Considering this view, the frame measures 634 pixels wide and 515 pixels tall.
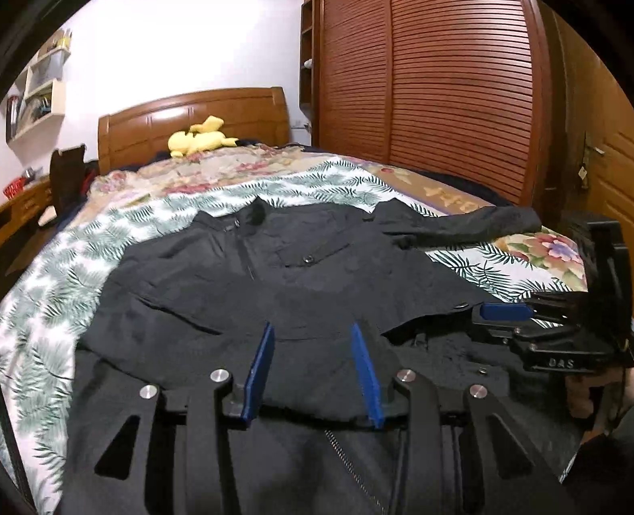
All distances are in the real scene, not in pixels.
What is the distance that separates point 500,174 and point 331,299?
74.1 cm

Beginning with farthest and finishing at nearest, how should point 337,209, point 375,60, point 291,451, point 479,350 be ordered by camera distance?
point 375,60
point 337,209
point 479,350
point 291,451

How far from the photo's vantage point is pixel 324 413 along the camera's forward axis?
15.3 cm

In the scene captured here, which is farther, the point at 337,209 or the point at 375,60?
the point at 375,60

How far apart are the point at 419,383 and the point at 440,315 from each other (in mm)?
171

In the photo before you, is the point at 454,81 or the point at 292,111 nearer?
the point at 454,81

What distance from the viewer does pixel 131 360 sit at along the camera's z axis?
7.12 inches

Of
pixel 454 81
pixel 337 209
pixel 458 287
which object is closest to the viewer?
pixel 458 287

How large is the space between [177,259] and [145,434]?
366mm

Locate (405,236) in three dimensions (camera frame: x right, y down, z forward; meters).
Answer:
(0.145, -0.036, 0.388)

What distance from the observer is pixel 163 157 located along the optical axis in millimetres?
1224

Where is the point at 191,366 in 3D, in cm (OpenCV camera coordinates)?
(-11.6, 10.0, 19.1)

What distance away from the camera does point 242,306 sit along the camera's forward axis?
0.885 ft

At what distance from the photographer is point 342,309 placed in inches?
10.44

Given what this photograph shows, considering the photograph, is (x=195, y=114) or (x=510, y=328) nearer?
(x=510, y=328)

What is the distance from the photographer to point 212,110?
4.574 feet

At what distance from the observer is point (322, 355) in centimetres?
18.8

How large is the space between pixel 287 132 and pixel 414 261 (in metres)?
1.770

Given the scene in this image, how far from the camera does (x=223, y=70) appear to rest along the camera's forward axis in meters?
1.346

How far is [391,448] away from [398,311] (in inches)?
6.08

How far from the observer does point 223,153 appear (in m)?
1.290

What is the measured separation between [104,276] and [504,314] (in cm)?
58.3

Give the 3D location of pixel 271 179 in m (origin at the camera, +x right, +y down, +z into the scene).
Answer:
(-0.158, -0.275, 0.827)
